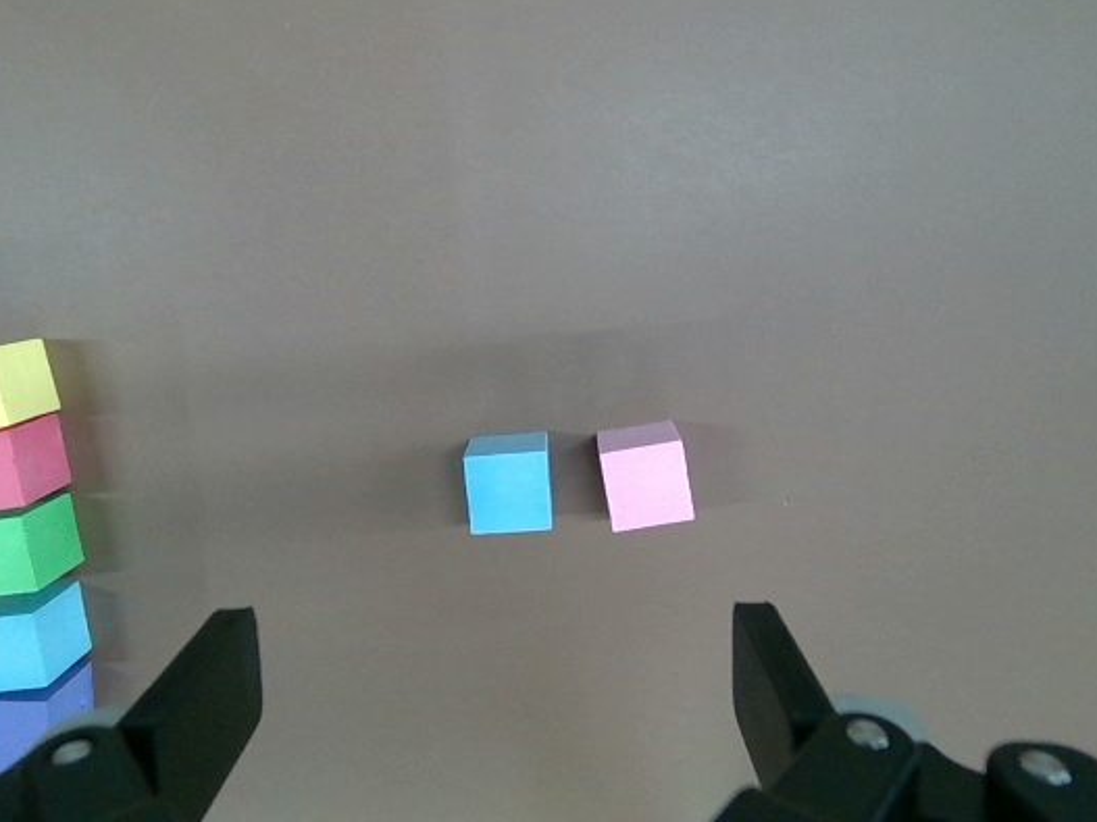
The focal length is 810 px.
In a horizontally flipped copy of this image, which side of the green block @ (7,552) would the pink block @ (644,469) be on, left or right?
left
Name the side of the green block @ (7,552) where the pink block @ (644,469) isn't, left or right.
left
